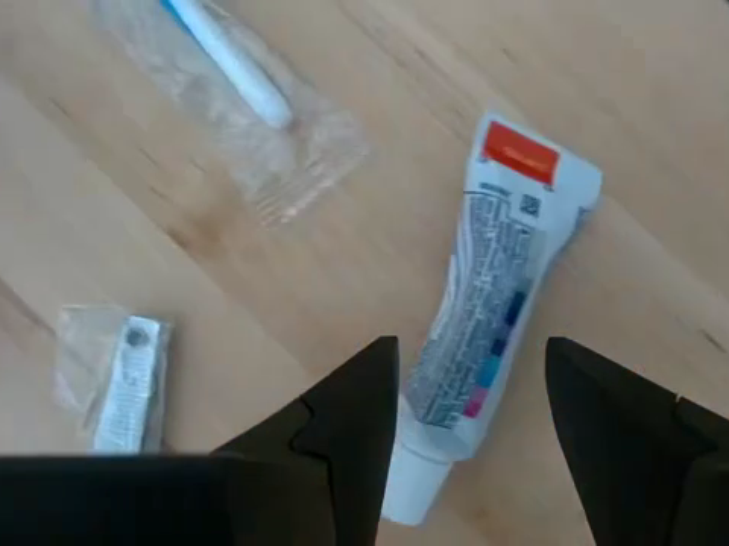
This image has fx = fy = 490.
Q: what's the side-to-side gap from the fingers to the small packet @ column 122, row 396
A: left: 10.0 centimeters
Q: Estimate the camera's range to the small packet @ column 122, row 396.
A: roughly 14.1 centimeters
Q: how much to move the arm left or right and up or down so it lines up with the wrapped toothbrush @ column 230, row 69
A: left: 6.6 centimeters, then up: 6.3 centimeters
Q: In the approach direction, what's the distance between the fingertips and the wrapped toothbrush @ column 230, row 69?
A: roughly 4.9 centimeters
